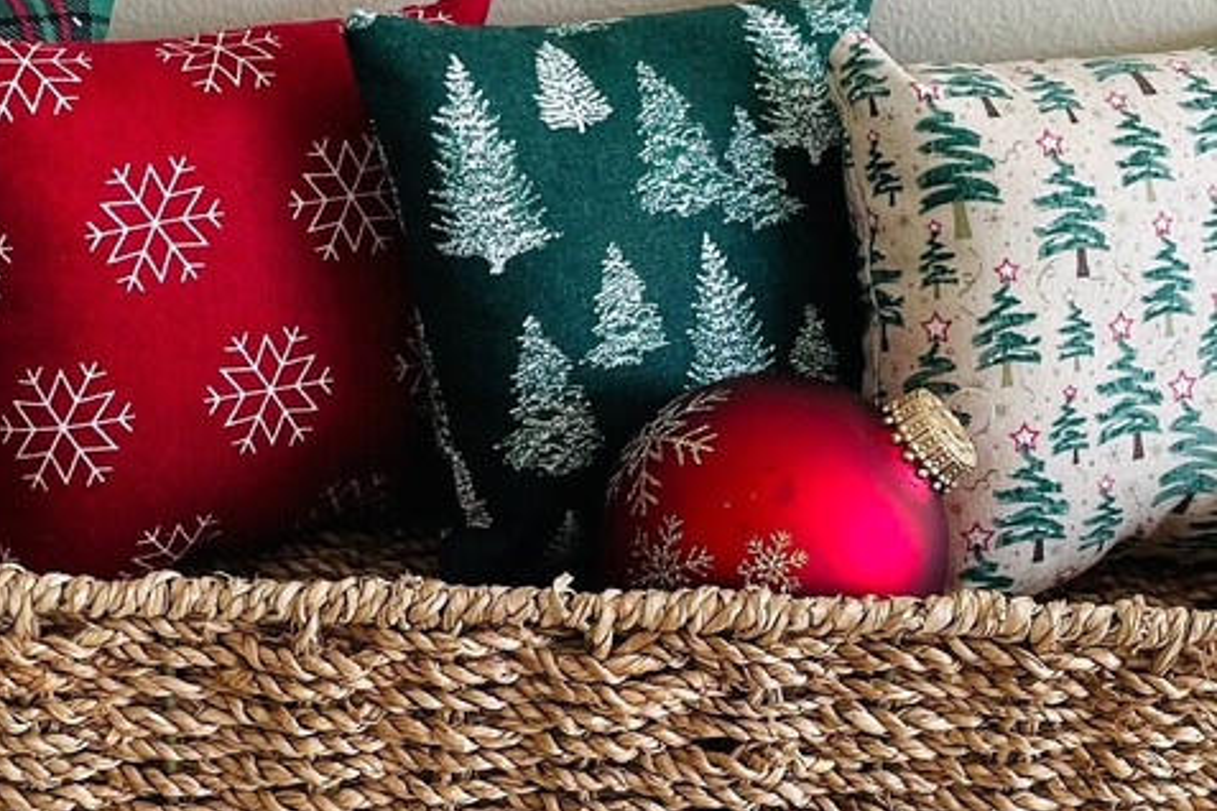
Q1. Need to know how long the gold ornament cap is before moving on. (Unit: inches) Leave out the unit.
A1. 0.8

